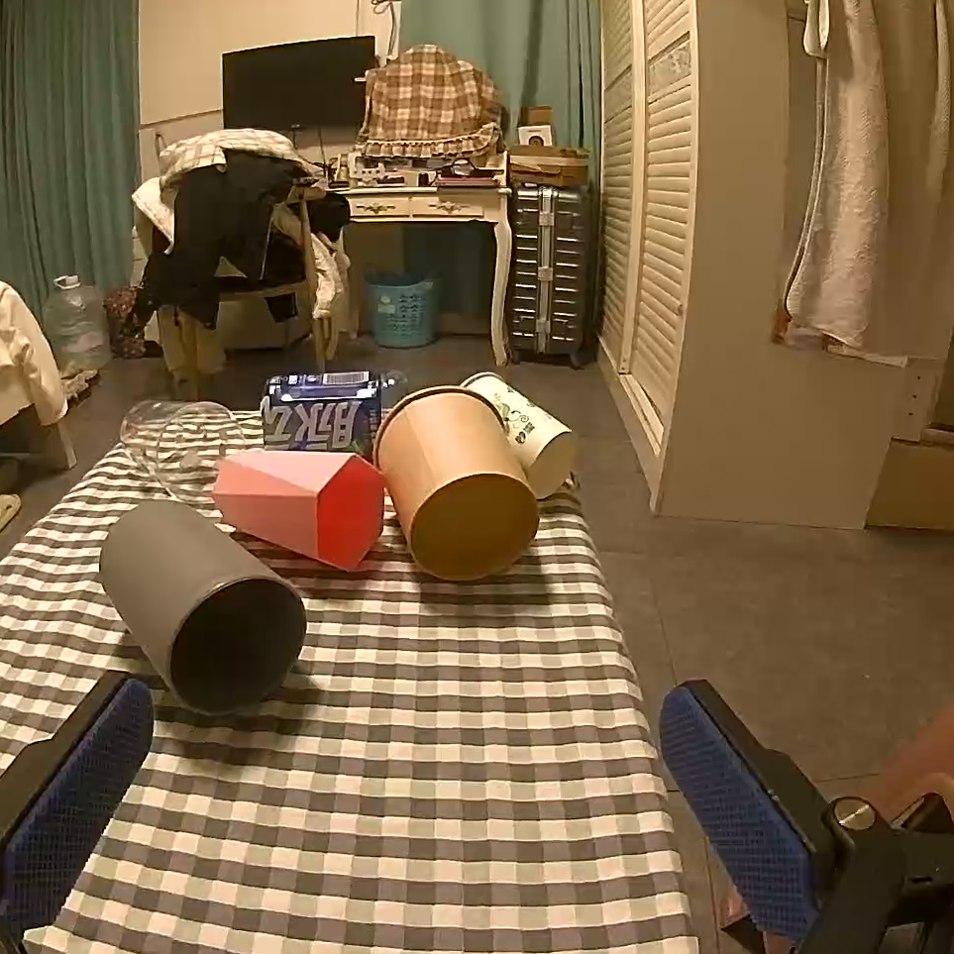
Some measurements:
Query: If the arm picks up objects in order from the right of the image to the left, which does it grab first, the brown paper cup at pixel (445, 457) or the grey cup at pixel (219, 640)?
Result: The brown paper cup.
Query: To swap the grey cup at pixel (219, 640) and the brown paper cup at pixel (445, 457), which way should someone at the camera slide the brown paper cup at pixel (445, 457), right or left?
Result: Left.
